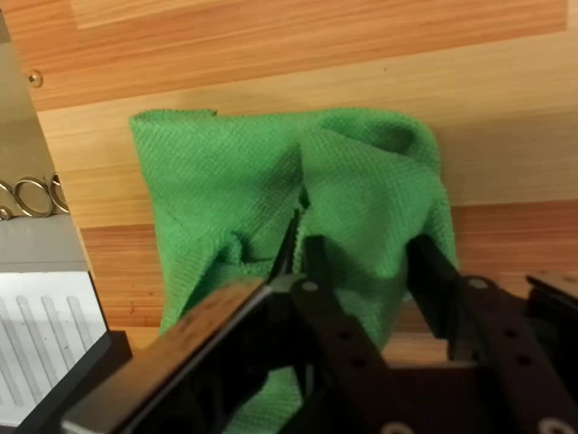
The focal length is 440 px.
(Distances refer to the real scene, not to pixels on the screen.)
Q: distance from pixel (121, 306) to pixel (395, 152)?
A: 6.9 inches
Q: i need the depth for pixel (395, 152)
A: 6.7 inches
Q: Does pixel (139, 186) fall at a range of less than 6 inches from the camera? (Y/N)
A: N
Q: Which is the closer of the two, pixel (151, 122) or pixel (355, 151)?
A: pixel (355, 151)
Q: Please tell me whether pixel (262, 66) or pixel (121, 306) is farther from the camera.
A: pixel (121, 306)
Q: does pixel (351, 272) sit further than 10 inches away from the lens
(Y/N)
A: N
